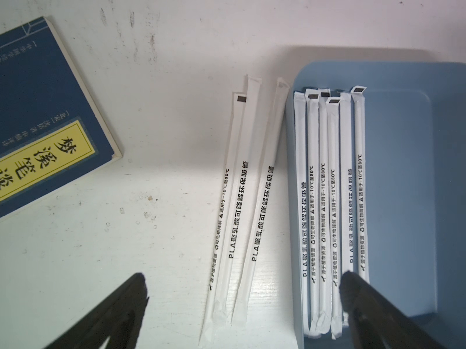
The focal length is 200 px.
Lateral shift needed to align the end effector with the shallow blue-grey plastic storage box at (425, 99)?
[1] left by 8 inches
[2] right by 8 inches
[2]
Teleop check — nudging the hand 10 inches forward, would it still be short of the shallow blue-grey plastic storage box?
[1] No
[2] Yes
[1]
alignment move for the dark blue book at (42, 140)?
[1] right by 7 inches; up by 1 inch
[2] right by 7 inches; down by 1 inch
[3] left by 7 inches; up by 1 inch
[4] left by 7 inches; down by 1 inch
[3]
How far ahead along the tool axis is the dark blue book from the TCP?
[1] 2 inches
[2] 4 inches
[2]
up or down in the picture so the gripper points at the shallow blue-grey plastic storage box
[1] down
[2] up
[2]
